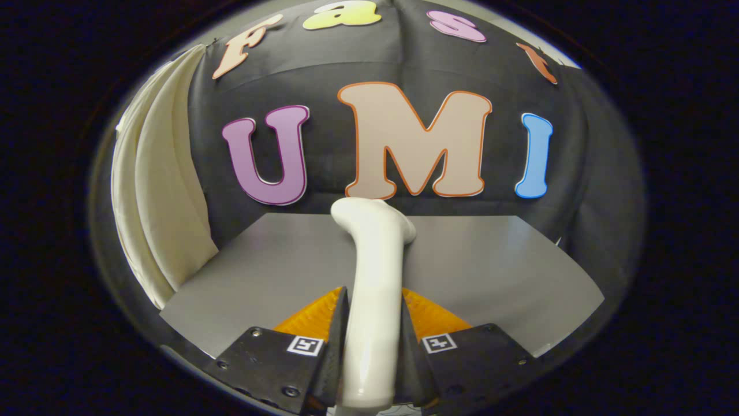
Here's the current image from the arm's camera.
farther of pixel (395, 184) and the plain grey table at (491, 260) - Pixel (395, 184)
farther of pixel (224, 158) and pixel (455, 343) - Pixel (224, 158)
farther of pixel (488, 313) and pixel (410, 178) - Pixel (410, 178)
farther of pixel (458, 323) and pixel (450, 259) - Pixel (450, 259)
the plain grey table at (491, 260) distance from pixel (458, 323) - 121 millimetres
